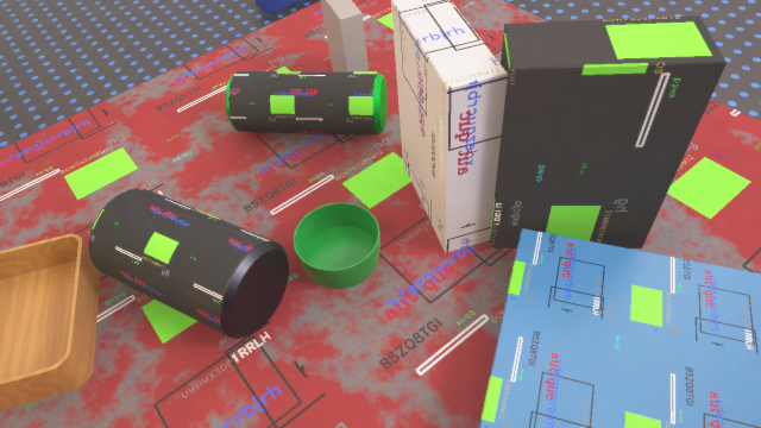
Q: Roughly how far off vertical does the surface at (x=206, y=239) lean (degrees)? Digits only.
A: 84
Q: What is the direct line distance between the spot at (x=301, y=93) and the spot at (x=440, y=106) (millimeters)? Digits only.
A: 183
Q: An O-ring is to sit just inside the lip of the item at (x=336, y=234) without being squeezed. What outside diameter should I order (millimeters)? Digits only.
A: 59
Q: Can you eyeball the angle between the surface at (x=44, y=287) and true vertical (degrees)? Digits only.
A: 90
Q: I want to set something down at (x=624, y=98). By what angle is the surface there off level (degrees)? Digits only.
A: 90
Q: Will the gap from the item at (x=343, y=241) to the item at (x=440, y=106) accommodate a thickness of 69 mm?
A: No.
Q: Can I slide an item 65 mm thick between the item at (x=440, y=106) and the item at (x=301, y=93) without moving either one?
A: No.
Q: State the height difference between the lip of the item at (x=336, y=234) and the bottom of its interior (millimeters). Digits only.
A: 24
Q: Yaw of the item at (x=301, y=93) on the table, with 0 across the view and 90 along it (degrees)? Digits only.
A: 7
